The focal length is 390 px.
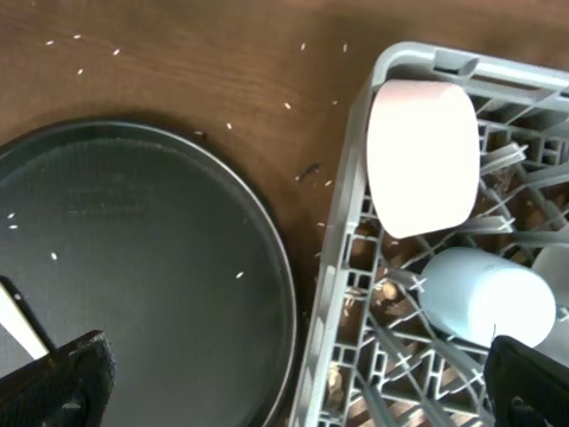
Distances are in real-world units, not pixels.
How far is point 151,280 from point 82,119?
163 millimetres

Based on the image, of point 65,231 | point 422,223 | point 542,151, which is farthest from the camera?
point 65,231

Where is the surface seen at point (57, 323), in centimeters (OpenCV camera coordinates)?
(-21.4, 10.3, 36.6)

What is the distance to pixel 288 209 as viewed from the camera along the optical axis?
36.4 cm

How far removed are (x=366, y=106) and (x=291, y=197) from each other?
0.127 m

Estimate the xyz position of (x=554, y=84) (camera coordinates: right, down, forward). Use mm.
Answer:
(188, -90, 261)

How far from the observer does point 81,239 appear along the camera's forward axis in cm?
37.0

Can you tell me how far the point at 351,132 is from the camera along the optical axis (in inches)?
12.60

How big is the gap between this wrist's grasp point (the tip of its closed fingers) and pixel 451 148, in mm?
187

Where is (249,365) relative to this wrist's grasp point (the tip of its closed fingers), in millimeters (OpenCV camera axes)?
(-34, 105, 260)

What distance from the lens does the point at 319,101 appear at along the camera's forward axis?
1.210 ft

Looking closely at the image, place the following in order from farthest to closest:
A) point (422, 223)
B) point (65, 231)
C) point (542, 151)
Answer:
point (65, 231)
point (542, 151)
point (422, 223)

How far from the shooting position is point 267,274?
1.174ft

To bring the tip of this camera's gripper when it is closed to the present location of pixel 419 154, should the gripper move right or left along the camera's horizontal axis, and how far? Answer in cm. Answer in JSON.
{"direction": "right", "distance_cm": 8.1}

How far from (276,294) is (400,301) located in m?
0.114

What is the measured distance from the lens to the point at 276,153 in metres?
0.368

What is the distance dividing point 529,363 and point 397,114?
188mm

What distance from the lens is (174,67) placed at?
378mm

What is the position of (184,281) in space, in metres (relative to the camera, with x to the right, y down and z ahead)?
(-0.093, 0.064, 0.363)

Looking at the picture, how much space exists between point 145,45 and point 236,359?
1.035 ft

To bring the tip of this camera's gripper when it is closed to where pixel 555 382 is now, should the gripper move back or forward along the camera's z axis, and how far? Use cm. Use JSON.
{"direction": "back", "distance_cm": 2.6}

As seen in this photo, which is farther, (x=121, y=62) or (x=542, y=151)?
(x=121, y=62)

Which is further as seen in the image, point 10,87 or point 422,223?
point 10,87

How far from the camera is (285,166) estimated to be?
1.203ft

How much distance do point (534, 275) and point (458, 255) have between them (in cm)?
6.1

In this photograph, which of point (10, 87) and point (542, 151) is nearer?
point (542, 151)

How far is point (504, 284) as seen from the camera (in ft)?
0.805
